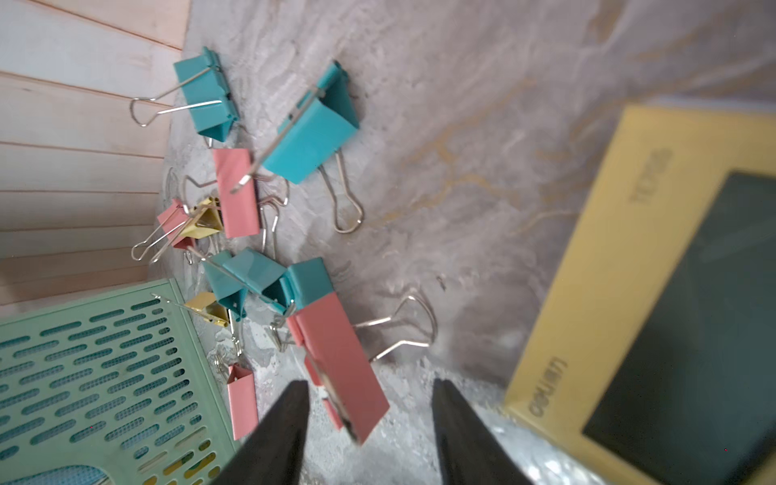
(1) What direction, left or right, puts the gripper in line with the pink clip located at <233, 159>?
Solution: That's left.
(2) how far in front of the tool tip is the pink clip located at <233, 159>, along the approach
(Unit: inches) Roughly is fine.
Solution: 4 inches along the approach axis.
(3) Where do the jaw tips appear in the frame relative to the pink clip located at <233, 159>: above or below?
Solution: In the frame, the jaw tips are below the pink clip located at <233, 159>.
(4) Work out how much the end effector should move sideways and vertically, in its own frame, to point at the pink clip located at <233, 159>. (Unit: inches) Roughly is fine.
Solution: You'd move 3 inches to the left and 2 inches up.
